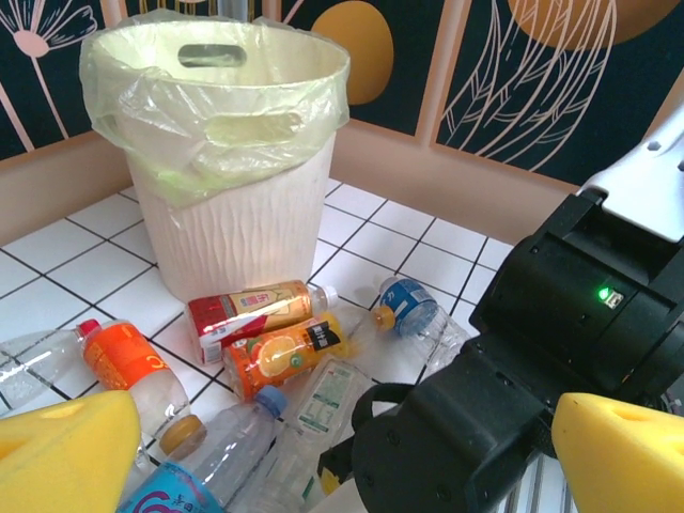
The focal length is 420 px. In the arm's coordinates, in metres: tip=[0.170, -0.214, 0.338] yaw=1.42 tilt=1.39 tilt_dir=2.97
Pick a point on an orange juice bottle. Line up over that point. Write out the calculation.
Orange juice bottle: pixel (283, 353)
Where the gripper would land: below the picture
Offset right in the picture: about -0.035 m
Offset up in the picture: about 0.241 m
Picture right, in the arm's axes = (cos(yaw), sin(yaw)) = (cos(1.42), sin(1.42)) = (0.150, 0.989)
Picture up, in the arm's axes = (-sin(yaw), cos(yaw)) = (-0.989, 0.150)
Move = offset right * picture right + offset up * picture up = -0.035 * (0.150, 0.989) + 0.241 * (-0.989, 0.150) = (-0.244, 0.002) m
Goal = tip + move = (0.170, -0.214) + (-0.244, 0.002) = (-0.074, -0.212) m
Length of the move = sqrt((-0.244)^2 + 0.002^2) = 0.244 m
Lined up already (within 0.02 m)? 0.244 >= 0.02, so no
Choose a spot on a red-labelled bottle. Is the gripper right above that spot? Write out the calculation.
Red-labelled bottle: pixel (251, 312)
Where the gripper would land: below the picture
Offset right in the picture: about -0.076 m
Offset up in the picture: about 0.287 m
Picture right, in the arm's axes = (cos(yaw), sin(yaw)) = (cos(1.42), sin(1.42)) = (0.150, 0.989)
Picture up, in the arm's axes = (-sin(yaw), cos(yaw)) = (-0.989, 0.150)
Move = offset right * picture right + offset up * picture up = -0.076 * (0.150, 0.989) + 0.287 * (-0.989, 0.150) = (-0.295, -0.032) m
Goal = tip + move = (0.170, -0.214) + (-0.295, -0.032) = (-0.125, -0.246) m
Length of the move = sqrt((-0.295)^2 + (-0.032)^2) = 0.297 m
Lined up (within 0.02 m)? 0.297 >= 0.02, so no
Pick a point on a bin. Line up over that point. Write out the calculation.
Bin: pixel (235, 230)
Where the gripper would land: below the picture
Offset right in the picture: about -0.099 m
Offset up in the picture: about 0.329 m
Picture right, in the arm's axes = (cos(yaw), sin(yaw)) = (cos(1.42), sin(1.42)) = (0.150, 0.989)
Picture up, in the arm's axes = (-sin(yaw), cos(yaw)) = (-0.989, 0.150)
Move = offset right * picture right + offset up * picture up = -0.099 * (0.150, 0.989) + 0.329 * (-0.989, 0.150) = (-0.340, -0.049) m
Goal = tip + move = (0.170, -0.214) + (-0.340, -0.049) = (-0.170, -0.263) m
Length of the move = sqrt((-0.340)^2 + (-0.049)^2) = 0.344 m
Lined up already (within 0.02 m)? 0.344 >= 0.02, so no
